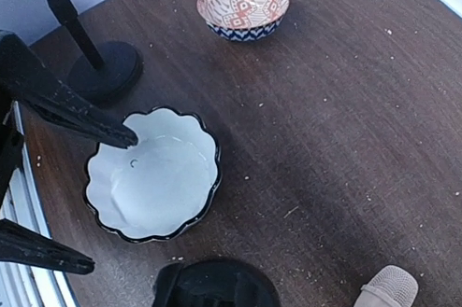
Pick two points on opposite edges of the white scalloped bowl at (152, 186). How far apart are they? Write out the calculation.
True span: about 13.5 cm
Edges: (103, 227), (204, 128)
Apparent span = sqrt((204 - 103)^2 + (227 - 128)^2) = 141 px
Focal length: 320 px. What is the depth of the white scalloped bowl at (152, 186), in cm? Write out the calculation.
Distance from the camera = focal length * true span / apparent span = 320 * 13.5 / 141 = 30.6 cm
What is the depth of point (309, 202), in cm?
31.0
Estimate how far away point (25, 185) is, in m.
0.35
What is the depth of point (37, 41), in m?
0.47
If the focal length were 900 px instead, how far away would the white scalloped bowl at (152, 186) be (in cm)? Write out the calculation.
Distance from the camera = focal length * true span / apparent span = 900 * 13.5 / 141 = 86.2 cm
